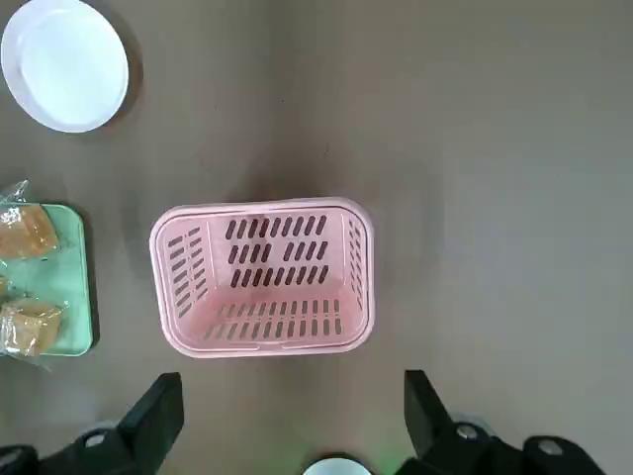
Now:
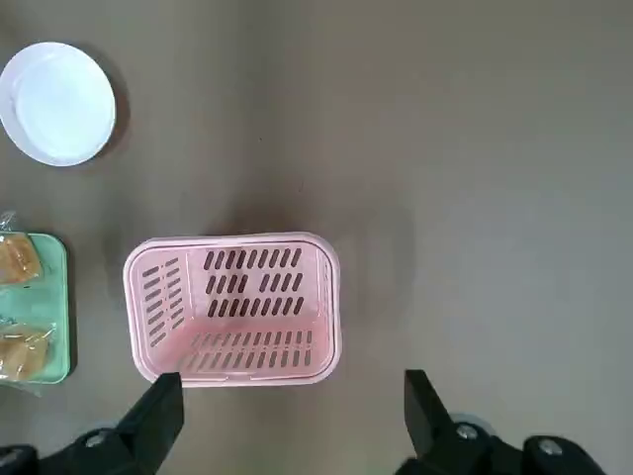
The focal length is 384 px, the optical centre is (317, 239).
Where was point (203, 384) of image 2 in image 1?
[235, 354]
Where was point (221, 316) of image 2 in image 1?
[244, 286]
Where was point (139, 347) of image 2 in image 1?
[168, 318]
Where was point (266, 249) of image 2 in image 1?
[290, 217]
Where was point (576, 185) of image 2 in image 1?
[614, 145]
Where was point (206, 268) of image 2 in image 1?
[228, 238]
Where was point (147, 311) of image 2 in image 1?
[174, 281]
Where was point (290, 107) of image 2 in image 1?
[313, 65]
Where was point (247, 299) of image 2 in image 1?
[271, 268]
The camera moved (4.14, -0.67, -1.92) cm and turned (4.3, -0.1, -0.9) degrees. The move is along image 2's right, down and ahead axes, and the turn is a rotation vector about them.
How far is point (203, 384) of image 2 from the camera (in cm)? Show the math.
Match in image 1: (235, 354)
Lens distortion: small
Corrected for the turn = (235, 354) rotated by (-4.3, 0.1, 0.9) degrees = (232, 385)
Parallax in x = 232 − 203 = 29 px
Pixels from centre = 232 − 317 = -85 px
Depth = (focal length × move right − pixels from centre × move ahead) / parallax = (384 × 4.14 − (-85) × (-1.92)) / 29 = (1589.76 − 163.2) / 29 = 1426.56 / 29 = 49.2 cm
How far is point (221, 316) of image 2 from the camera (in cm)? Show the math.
Match in image 1: (244, 286)
Lens distortion: small
Corrected for the turn = (244, 286) rotated by (-4.3, 0.1, 0.9) degrees = (243, 314)
Parallax in x = 243 − 221 = 22 px
Pixels from centre = 243 − 317 = -74 px
Depth = (focal length × move right − pixels from centre × move ahead) / parallax = (384 × 4.14 − (-74) × (-1.92)) / 22 = (1589.76 − 142.08) / 22 = 1447.68 / 22 = 65.8 cm
